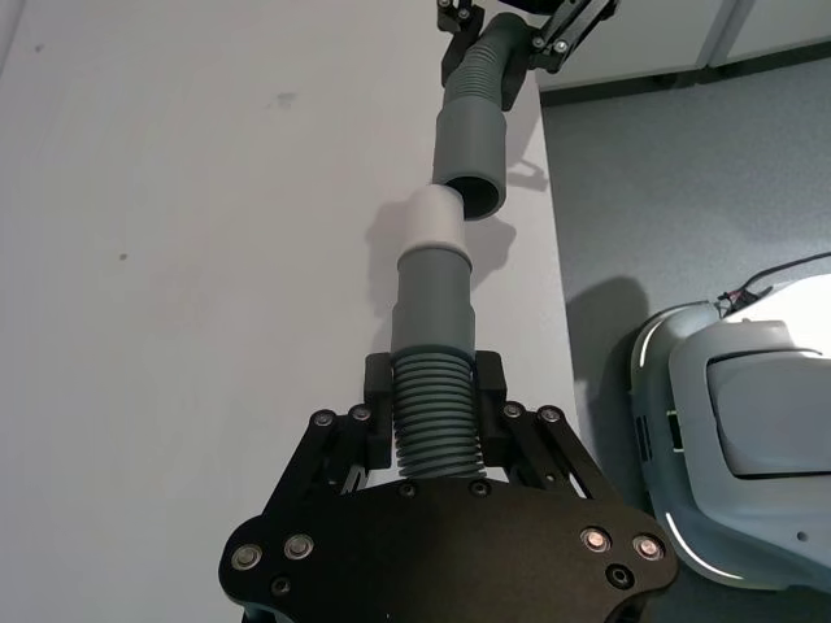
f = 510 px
the plain grey pipe cuff at (469, 158) longest dimension (centimetres): 5.3
the plain grey pipe cuff at (469, 158) z distance from camera (centimetres): 21.0
the plain grey pipe cuff at (469, 158) physical width (centimetres): 3.0
